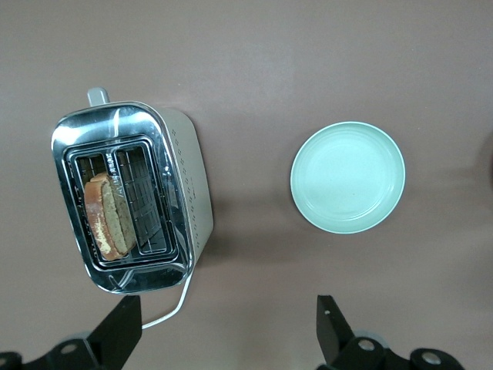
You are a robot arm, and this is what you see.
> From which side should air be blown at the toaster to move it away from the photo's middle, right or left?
right
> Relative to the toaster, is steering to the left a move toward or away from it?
toward
